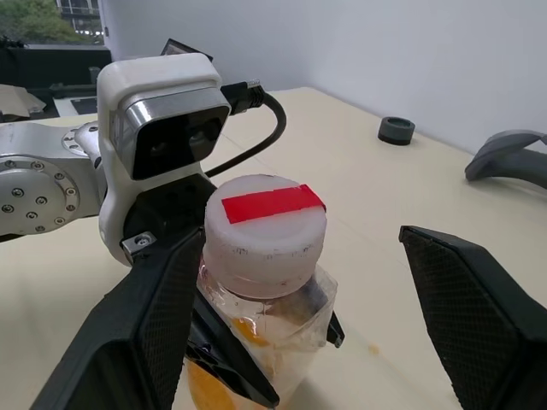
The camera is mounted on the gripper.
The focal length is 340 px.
1. Compute the depth of the spot at 36,348 in camera coordinates. (Unit: millimeters)
233 millimeters
2. Let me know the depth of the spot at 149,77. (Unit: millimeters)
116 millimeters
3. Tell me how far into the scene the spot at 102,184 sits, measured from the camera. (Unit: millimeters)
185 millimeters
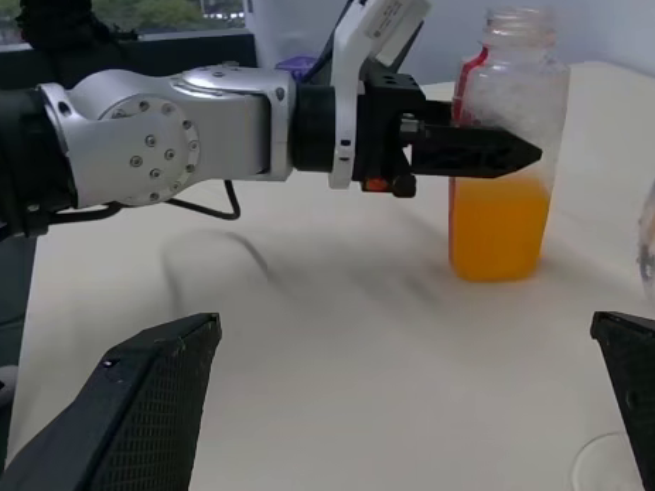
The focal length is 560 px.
4. Compute the depth of the spot at 425,295 in camera coordinates. (Unit: millimeters)
333 millimeters
5. Let me know the depth of the spot at 437,120. (Unit: millimeters)
307 millimeters
6. Tell me how far into the scene the spot at 48,440 sits, measured from the camera. (Unit: millimeters)
62 millimeters
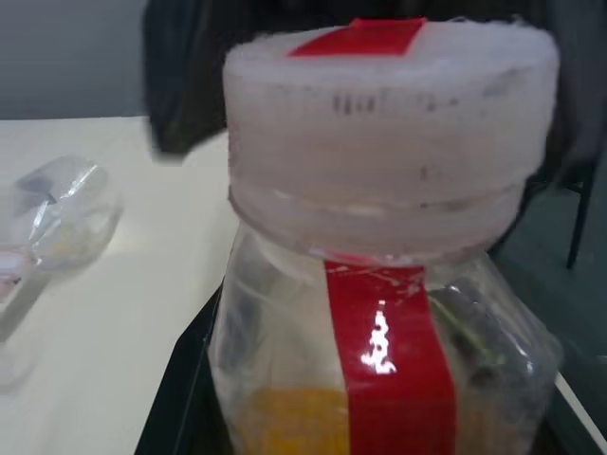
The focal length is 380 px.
7. Compute the depth of the spot at 229,430 in camera coordinates. (Unit: millimeters)
60 millimeters
8. Let me know the depth of the spot at 79,175. (Unit: millimeters)
299 millimeters
9. Tell me how far into the scene the spot at 203,405 sits, measured from the camera. (Unit: millimeters)
58 millimeters
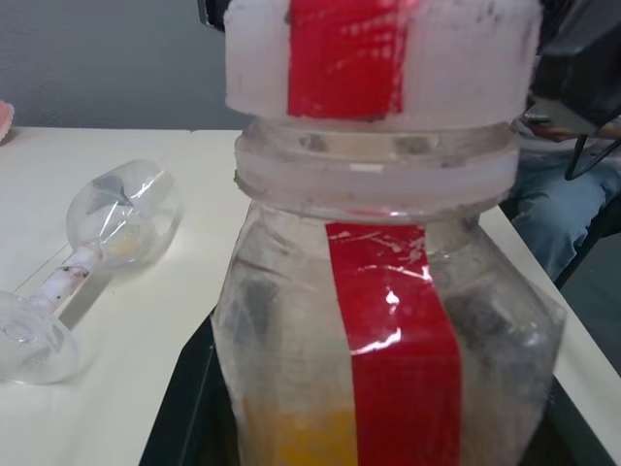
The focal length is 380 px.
10. Compute the depth of the spot at 509,180 in camera coordinates. (Unit: millimeters)
66 millimeters
11. Let me know the depth of the spot at 607,86. (Unit: millimeters)
81 millimeters
12. Tell me how far into the scene the spot at 42,266 sits, measured from the camera. (Unit: millimeters)
303 millimeters
